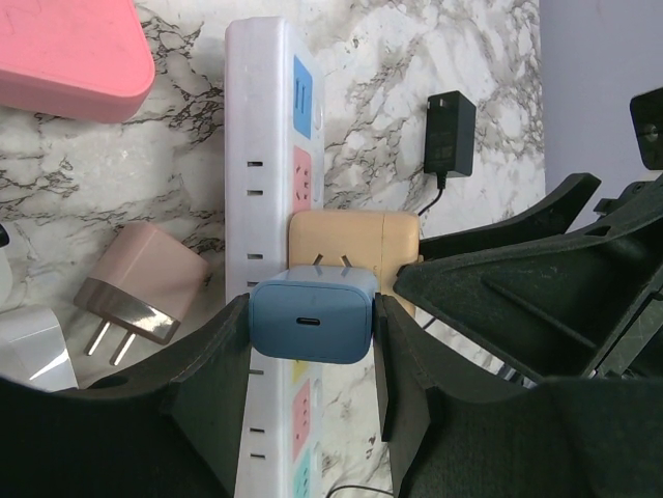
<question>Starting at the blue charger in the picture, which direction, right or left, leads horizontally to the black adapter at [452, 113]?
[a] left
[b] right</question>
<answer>[b]</answer>
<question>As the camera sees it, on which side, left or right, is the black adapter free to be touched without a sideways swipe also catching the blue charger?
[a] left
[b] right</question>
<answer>[b]</answer>
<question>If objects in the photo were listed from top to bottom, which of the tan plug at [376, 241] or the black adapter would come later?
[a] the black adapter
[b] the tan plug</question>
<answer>[b]</answer>
